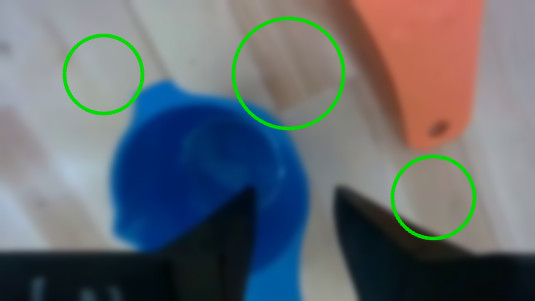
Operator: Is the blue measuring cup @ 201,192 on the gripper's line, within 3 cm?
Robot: no
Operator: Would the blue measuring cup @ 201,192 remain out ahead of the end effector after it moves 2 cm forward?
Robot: yes
